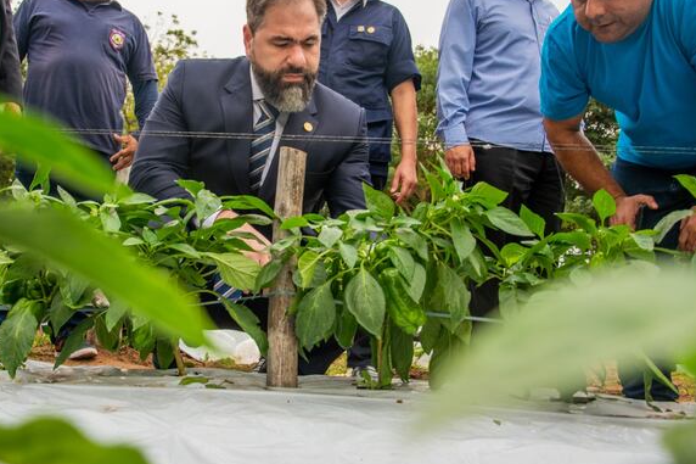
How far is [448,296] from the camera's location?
204cm

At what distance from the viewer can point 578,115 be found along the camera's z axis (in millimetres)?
2760

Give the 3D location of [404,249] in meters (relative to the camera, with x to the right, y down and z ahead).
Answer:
(0.12, 0.04, 2.04)

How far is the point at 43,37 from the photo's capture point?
3.58 meters

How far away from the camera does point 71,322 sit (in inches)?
116

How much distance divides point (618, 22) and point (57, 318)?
1.54 metres

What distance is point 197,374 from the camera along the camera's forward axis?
2.30 meters

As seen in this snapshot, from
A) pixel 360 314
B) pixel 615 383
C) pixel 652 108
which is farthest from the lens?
pixel 615 383

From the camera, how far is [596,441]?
6.14ft

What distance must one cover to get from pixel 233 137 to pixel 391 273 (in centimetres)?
86

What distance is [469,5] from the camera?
3.19 meters

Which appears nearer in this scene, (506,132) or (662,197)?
(662,197)

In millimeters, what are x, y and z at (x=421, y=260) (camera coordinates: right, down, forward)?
(160, 61, 2101)

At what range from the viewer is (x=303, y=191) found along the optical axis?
8.33 feet

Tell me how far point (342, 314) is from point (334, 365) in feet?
7.08

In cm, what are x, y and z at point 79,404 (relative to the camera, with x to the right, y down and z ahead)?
(-54, 35, 192)

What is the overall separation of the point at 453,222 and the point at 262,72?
39.5 inches

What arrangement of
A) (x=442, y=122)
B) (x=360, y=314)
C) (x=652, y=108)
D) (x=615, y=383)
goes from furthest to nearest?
(x=615, y=383) → (x=442, y=122) → (x=652, y=108) → (x=360, y=314)

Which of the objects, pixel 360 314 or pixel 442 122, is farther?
pixel 442 122

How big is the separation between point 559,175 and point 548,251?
123 centimetres

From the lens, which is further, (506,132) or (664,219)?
(506,132)

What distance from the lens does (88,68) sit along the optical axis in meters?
3.57

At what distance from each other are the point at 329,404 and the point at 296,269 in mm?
332
